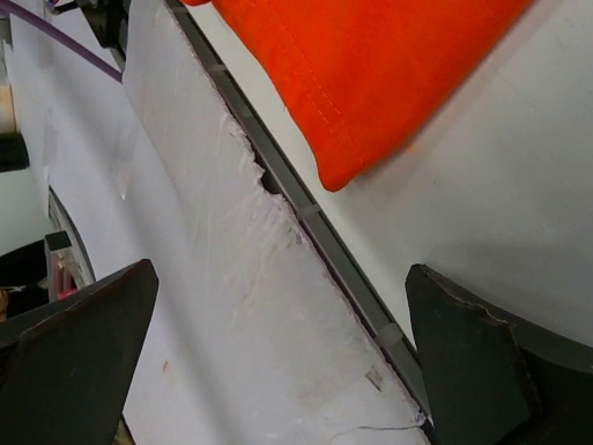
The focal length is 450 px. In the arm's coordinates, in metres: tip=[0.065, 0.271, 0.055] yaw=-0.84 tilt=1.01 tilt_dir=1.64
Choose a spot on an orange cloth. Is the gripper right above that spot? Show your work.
Orange cloth: pixel (364, 31)
Where the gripper would land: (369, 245)
Error right in the image ≈ 0.002 m
Error up in the image ≈ 0.075 m
Image right, in the arm's axes = (cos(yaw), sin(yaw)) = (cos(-0.84), sin(-0.84)) = (0.667, -0.745)
Image up, in the arm's axes = (-sin(yaw), cos(yaw)) = (0.745, 0.667)
Move = error right × image right + error up × image up = 0.002 × (0.667, -0.745) + 0.075 × (0.745, 0.667) = (0.057, 0.049) m
Target = tip + move = (0.065, 0.271) + (0.057, 0.049) = (0.122, 0.320) m
Length of the move = √(0.057² + 0.049²) = 0.075 m
Lined up (within 0.02 m)? 0.075 ≥ 0.02, so no
